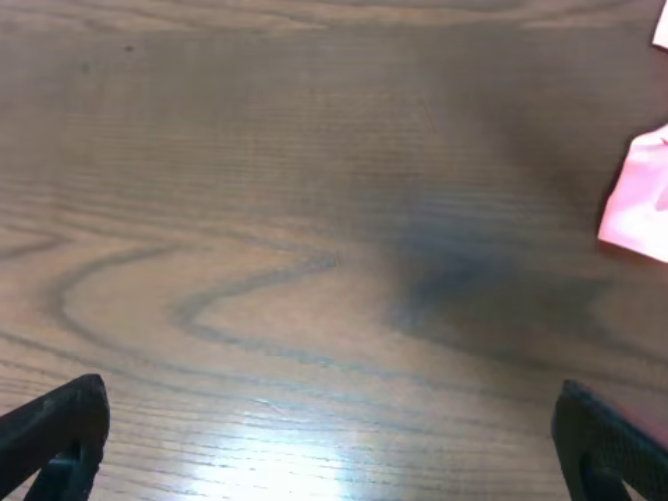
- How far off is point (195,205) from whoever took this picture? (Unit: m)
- 0.311 metres or so.
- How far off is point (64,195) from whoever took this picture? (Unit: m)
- 0.327 metres or so.
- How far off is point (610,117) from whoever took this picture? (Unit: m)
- 0.289 metres or so.
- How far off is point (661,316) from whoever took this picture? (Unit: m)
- 0.254 metres or so.
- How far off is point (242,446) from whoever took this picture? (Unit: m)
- 0.264 metres or so.
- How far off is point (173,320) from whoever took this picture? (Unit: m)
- 0.290 metres or so.
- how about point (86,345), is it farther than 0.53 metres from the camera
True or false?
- False.
